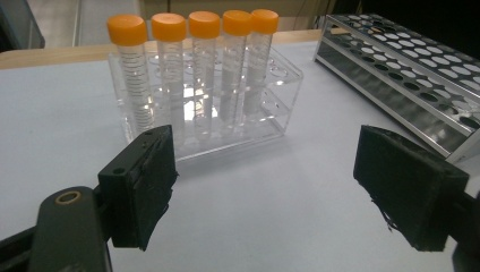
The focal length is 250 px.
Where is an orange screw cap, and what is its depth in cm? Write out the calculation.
Pixel: (264, 16)
Endpoints: (253, 22), (277, 22)
Apparent span = 277 - 253 = 24 px
Real span ≈ 1.8 cm
Distance from the camera = focal length * real span / apparent span = 250 * 1.8 / 24 = 18.8 cm
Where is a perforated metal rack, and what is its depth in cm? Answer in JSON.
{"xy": [374, 58], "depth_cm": 32.6}
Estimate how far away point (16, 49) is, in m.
1.105
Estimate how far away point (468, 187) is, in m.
0.241
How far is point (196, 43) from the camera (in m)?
0.164
